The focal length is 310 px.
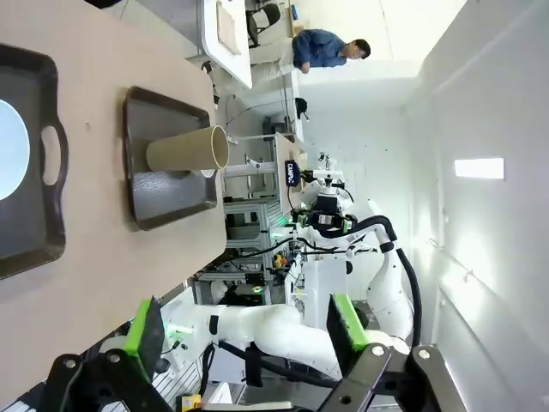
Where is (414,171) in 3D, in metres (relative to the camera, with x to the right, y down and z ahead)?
(2.287, -0.642, 4.466)

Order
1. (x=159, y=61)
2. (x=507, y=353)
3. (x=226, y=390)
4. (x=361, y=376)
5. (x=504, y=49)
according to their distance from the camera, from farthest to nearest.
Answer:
(x=507, y=353) → (x=504, y=49) → (x=226, y=390) → (x=159, y=61) → (x=361, y=376)

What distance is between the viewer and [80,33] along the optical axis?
1.325 ft

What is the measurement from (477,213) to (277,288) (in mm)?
2016

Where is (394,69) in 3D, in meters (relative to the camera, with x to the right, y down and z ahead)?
(1.635, -1.858, 3.521)

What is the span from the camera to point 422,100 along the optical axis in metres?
3.703

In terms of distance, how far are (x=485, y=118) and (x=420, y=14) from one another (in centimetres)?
205.5

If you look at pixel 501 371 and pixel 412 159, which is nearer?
pixel 501 371

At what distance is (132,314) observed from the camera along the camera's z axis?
54.1 cm

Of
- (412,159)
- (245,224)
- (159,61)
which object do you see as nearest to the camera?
(159,61)

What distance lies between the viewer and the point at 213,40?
3.356 ft

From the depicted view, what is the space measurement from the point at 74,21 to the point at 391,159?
16.599 ft

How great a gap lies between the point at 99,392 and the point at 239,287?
2997mm

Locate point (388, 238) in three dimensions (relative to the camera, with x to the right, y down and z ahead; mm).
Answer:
(345, 74, 847)

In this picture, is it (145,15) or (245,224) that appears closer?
(145,15)

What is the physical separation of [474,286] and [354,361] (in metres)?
3.176

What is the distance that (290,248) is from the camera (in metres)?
2.631

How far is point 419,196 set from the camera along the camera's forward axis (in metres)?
4.316

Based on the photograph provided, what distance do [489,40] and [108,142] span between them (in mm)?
2739

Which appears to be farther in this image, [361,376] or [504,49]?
[504,49]

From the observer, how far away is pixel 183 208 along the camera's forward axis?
2.501ft

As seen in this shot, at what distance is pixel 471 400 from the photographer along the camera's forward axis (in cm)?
217.8

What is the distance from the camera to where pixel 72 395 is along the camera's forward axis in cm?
7.2
